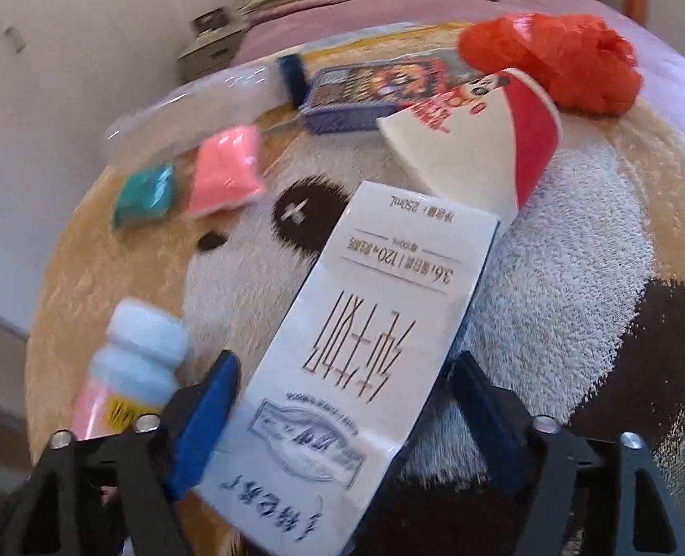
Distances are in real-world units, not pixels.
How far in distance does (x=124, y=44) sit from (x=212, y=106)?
1.678 meters

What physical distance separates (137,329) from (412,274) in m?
0.111

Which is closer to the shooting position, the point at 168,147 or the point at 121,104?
the point at 168,147

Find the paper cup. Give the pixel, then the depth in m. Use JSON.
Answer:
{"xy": [478, 140], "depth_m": 0.129}

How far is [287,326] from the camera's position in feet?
0.354

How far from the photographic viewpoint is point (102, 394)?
103 millimetres

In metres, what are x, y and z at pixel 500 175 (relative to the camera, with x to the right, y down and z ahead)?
(0.067, -0.043, 0.125)

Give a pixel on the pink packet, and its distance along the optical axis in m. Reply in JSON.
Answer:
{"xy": [225, 171], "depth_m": 0.178}

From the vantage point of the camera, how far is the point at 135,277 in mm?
189

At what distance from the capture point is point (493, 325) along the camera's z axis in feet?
0.412

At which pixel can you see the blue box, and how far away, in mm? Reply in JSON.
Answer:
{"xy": [376, 91], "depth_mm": 183}

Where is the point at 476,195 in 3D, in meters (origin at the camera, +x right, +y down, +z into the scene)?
(0.056, -0.034, 0.128)

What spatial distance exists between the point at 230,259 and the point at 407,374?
121 millimetres

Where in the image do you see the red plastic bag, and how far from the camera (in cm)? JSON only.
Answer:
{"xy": [560, 61], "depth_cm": 13.5}

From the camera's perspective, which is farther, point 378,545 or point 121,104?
point 121,104

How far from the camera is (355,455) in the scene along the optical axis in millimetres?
83

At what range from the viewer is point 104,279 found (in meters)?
0.199

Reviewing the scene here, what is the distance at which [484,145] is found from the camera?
12.8 centimetres

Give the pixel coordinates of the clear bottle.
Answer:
(203, 101)

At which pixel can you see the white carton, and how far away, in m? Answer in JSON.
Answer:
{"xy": [365, 355], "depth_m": 0.098}

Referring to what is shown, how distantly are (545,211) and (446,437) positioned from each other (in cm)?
11.6

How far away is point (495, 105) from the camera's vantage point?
12.4cm

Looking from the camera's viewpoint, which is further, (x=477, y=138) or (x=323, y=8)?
(x=323, y=8)
